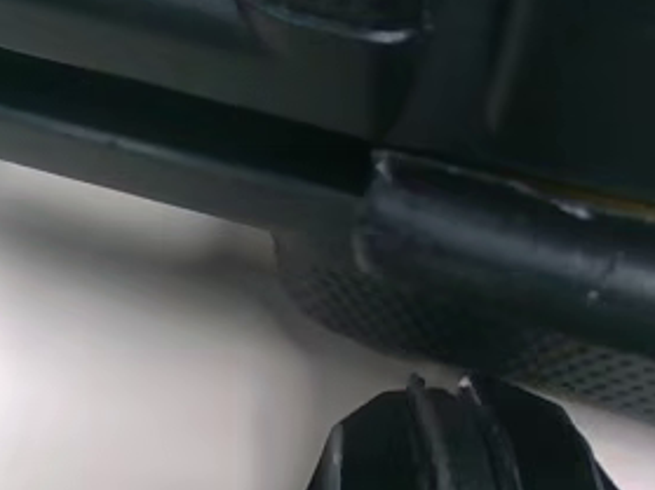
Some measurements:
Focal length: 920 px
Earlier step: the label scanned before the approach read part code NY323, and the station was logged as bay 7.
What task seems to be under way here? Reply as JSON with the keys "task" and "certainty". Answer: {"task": "bringing the gripper close to a dark object, perhaps to touch or grasp it", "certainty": "low"}
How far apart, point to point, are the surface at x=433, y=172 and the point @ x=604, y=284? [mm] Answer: 15 millimetres
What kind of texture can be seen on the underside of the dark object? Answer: It has a grid-like pattern of small raised or recessed diamond shapes.
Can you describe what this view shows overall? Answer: A close-up, rather blurry view shows a dark, scuffed object with a long straight edge and a rounded bar-like part running across the upper half. Below it is a pale, smooth surface with soft shadows. The dark tip of a gripper pokes in from the bottom edge.
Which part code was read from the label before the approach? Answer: NY323
